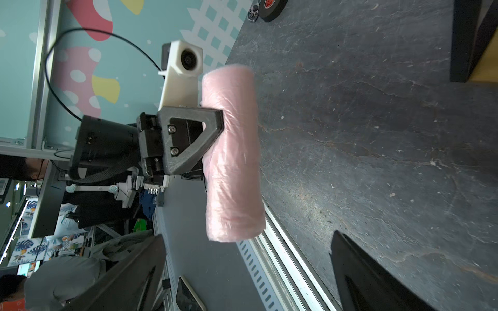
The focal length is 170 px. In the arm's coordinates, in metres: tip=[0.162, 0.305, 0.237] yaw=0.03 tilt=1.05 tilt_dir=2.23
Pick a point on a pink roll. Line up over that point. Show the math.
Pink roll: at (232, 150)
Going straight down, the gripper lands at: (362, 226)
Gap right in the picture ≈ -0.027 m
Gap up in the picture ≈ 0.062 m
Picture right, in the arm's axes = (cos(yaw), sin(yaw)) = (cos(0.03), sin(0.03)) = (1.000, 0.030)
Picture up, in the arm's axes = (-sin(yaw), cos(yaw)) = (-0.030, 1.000)
Move = gap right × picture right + gap up × picture up = -0.027 × (1.000, 0.030) + 0.062 × (-0.030, 1.000) = (-0.029, 0.061) m
New position = tip + move = (0.162, 0.305) + (-0.029, 0.061) = (0.133, 0.366) m
Distance to move = √((-0.029)² + 0.061²) = 0.068 m
Lined up already (within 0.02 m)? 0.068 ≥ 0.02, so no
